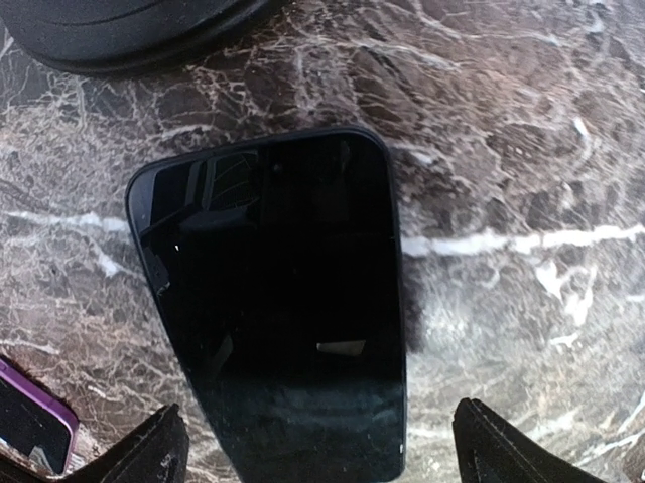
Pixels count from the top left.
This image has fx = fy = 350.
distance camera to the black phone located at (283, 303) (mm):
94
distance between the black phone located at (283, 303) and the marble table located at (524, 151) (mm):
87
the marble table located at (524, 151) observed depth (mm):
92
